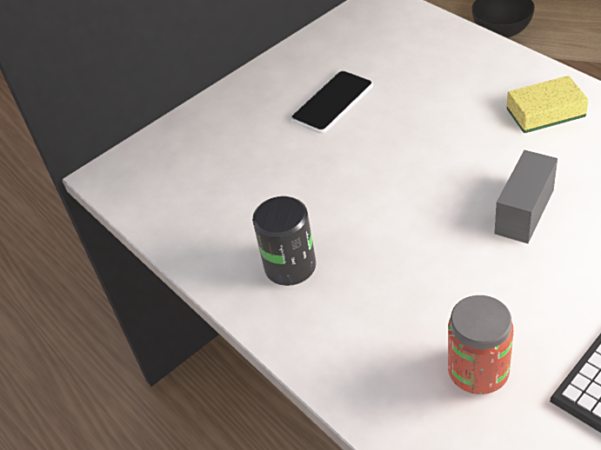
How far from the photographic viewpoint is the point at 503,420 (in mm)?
1009

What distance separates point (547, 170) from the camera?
1182 mm

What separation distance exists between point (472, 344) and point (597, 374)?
0.173m

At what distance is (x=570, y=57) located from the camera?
240.9 cm

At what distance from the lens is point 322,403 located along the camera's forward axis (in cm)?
105.4

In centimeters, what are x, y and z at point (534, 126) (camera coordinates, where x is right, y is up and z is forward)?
(36.2, 15.3, 132.4)

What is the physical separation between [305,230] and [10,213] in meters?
1.389

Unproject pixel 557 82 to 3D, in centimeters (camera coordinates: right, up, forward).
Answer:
(40.4, 22.4, 134.9)

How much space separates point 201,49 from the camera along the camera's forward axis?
4.773 ft

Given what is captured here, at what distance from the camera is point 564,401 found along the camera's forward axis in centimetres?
100.0

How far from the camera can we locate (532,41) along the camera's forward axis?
247.7 centimetres

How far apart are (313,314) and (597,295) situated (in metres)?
0.369

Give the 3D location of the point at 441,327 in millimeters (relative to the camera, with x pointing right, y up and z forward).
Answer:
(182, -133, 1107)

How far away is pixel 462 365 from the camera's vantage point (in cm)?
99.9

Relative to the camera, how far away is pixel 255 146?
4.560 ft
